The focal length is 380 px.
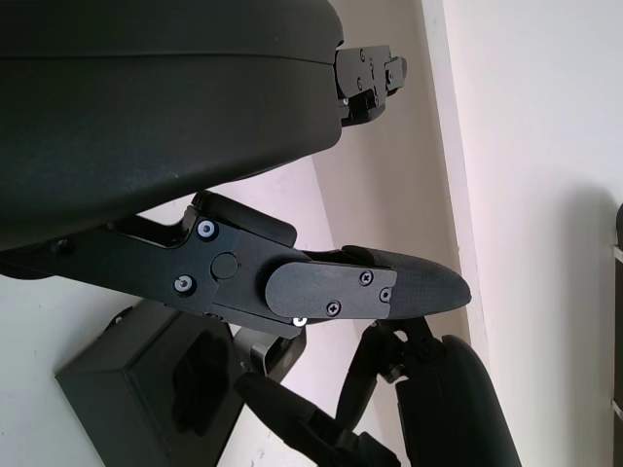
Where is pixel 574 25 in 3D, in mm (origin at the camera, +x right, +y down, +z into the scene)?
(257, -201, 369)

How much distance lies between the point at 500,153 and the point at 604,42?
134 mm

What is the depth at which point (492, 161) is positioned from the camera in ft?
1.41

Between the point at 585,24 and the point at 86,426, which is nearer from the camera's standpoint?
the point at 86,426

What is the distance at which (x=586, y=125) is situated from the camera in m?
0.40

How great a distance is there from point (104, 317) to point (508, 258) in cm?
45.6

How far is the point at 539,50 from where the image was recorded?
0.38 metres

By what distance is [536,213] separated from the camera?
1.458 ft

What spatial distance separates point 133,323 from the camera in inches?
6.19

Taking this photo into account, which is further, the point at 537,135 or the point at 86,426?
the point at 537,135

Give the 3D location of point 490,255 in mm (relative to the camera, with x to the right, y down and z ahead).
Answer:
(224, 29, 474)

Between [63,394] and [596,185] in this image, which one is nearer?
[63,394]

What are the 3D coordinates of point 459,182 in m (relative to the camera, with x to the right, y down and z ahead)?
(0.165, -0.054, 0.420)

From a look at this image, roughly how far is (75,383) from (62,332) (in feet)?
0.07

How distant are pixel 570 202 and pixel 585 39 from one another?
0.17 m

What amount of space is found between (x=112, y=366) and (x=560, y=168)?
0.47m

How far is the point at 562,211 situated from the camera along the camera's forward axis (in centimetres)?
43.8

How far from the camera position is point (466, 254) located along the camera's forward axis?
18.03 inches

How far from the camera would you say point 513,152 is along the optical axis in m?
0.42

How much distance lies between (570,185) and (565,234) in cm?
6.1

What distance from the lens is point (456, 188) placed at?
1.387 ft
